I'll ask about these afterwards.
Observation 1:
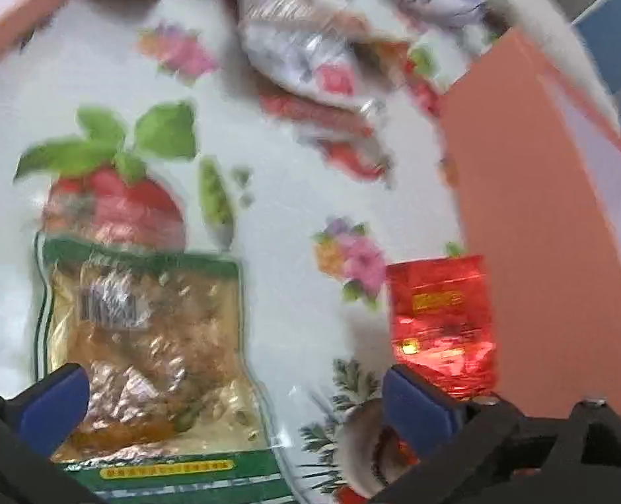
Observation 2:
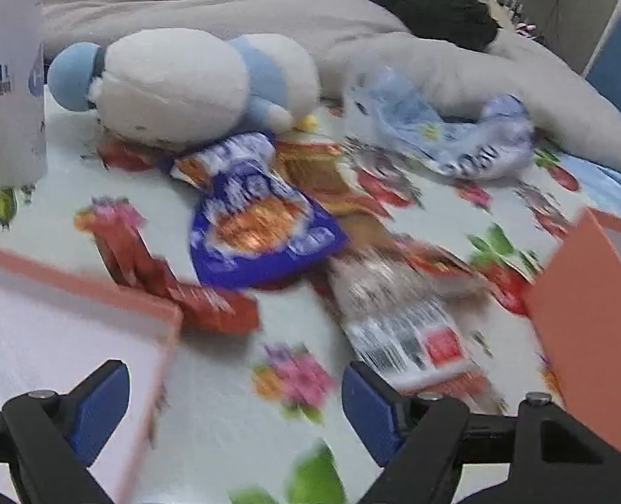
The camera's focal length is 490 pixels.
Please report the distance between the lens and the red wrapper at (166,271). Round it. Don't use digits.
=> thirty centimetres
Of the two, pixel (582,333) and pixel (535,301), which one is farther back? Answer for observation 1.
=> pixel (535,301)
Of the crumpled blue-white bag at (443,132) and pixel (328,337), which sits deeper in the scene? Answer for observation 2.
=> the crumpled blue-white bag at (443,132)
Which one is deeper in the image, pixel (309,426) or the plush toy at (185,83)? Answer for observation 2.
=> the plush toy at (185,83)
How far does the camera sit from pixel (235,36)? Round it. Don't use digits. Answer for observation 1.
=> thirty-three centimetres
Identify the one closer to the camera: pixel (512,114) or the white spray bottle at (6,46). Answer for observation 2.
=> the white spray bottle at (6,46)
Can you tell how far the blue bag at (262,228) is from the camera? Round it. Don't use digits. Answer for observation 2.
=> thirty-eight centimetres
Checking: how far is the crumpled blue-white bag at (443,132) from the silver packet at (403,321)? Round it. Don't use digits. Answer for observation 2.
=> thirty-three centimetres
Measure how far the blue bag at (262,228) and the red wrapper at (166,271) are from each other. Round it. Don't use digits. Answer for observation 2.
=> ten centimetres
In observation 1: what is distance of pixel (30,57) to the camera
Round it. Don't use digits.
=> twenty-two centimetres
